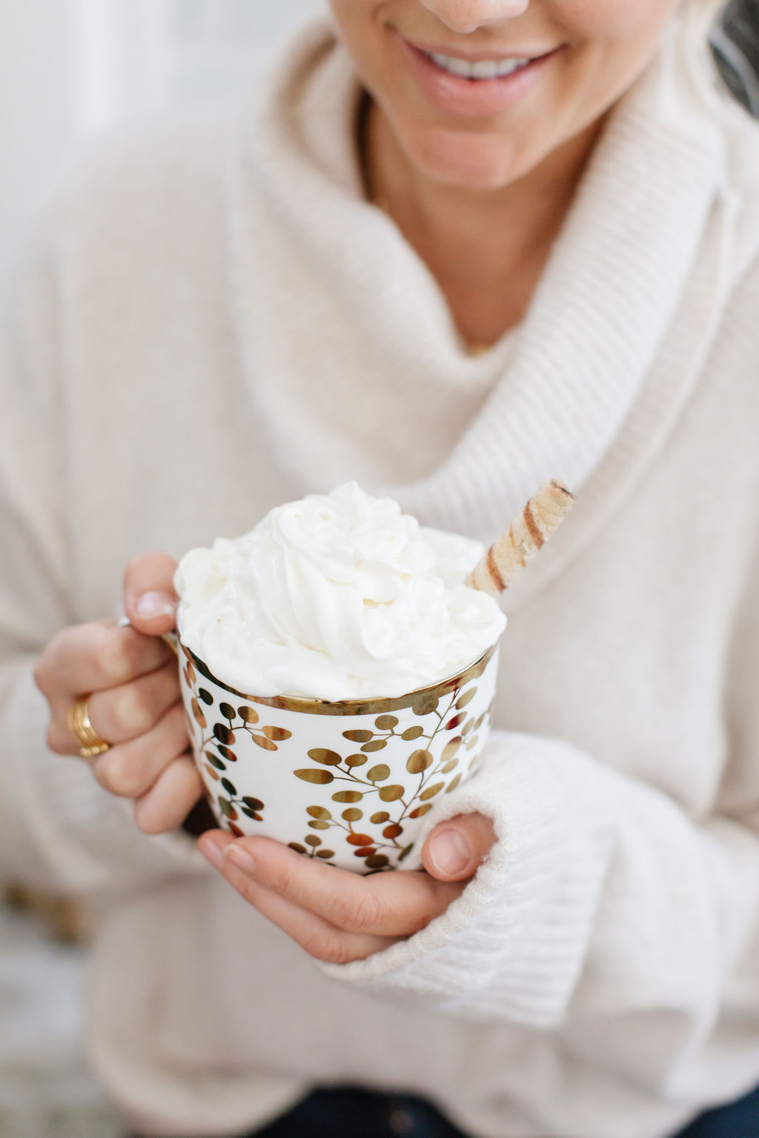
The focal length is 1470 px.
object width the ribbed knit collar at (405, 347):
22.7 centimeters
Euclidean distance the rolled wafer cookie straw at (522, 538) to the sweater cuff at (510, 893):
13.5 centimeters
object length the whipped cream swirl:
9.6 centimeters
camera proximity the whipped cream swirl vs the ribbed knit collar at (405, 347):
The whipped cream swirl
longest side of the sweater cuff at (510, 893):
10.5 centimeters
